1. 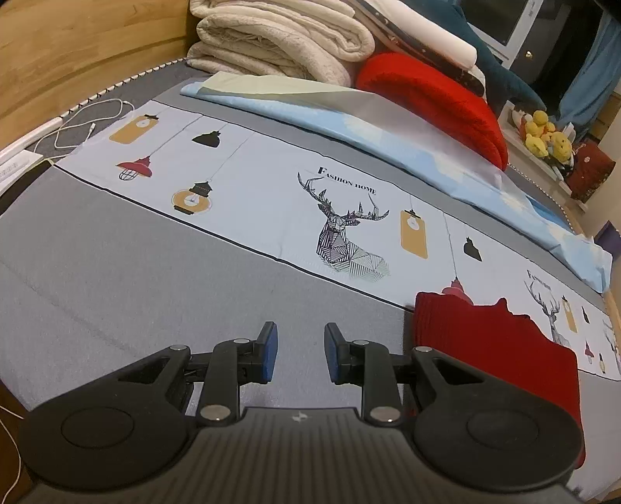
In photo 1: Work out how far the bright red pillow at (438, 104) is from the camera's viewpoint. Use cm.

67.4 cm.

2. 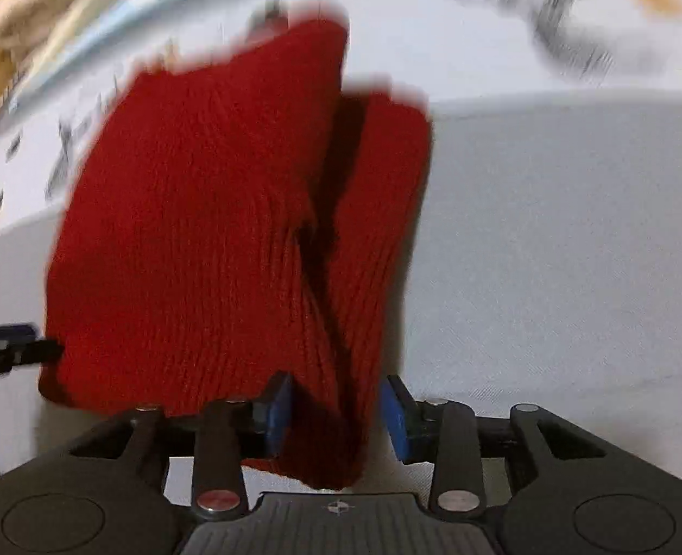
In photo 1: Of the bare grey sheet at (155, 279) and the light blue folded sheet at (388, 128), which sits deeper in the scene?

The light blue folded sheet.

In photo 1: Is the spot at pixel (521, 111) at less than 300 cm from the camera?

Yes.

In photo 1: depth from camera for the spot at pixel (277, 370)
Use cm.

30.7 cm.

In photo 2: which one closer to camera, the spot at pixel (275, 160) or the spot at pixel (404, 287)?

The spot at pixel (275, 160).

